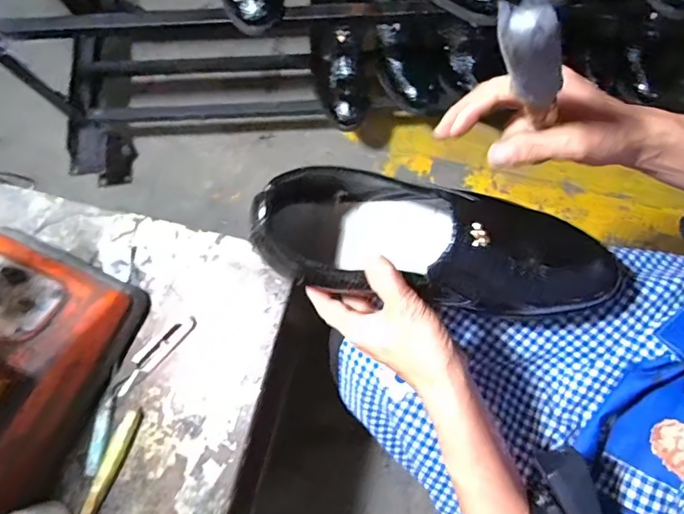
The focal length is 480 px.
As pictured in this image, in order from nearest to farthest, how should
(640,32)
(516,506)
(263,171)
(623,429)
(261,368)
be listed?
1. (516,506)
2. (623,429)
3. (261,368)
4. (640,32)
5. (263,171)

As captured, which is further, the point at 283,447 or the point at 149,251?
the point at 283,447

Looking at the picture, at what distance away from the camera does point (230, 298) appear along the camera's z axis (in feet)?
1.730

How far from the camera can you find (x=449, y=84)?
0.834m

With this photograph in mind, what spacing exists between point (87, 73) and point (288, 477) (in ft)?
2.667

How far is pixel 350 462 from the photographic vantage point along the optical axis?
2.821ft

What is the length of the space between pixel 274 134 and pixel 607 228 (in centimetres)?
70.3

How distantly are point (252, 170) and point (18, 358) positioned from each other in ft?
2.054

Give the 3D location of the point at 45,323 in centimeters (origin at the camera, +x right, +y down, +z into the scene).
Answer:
(-26.6, 6.0, 45.9)

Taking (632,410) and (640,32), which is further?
(640,32)

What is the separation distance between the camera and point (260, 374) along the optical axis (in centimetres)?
50.2

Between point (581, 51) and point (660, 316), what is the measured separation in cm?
59.4

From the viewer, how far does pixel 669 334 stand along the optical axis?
0.383 meters

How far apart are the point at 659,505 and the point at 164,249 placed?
1.696 ft

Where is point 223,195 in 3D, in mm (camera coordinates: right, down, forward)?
(-238, -125, 1000)

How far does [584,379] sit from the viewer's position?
408 mm

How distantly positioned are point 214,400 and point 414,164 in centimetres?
63.7

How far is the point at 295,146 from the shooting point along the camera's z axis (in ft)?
3.237

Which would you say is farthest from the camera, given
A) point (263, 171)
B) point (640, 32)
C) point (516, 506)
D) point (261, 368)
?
point (263, 171)

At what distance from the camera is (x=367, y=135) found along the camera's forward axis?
98.6 cm

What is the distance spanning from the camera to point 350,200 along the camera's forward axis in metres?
0.363

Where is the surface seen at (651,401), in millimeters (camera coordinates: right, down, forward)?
(265, 124, 384)

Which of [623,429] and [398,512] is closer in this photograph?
[623,429]
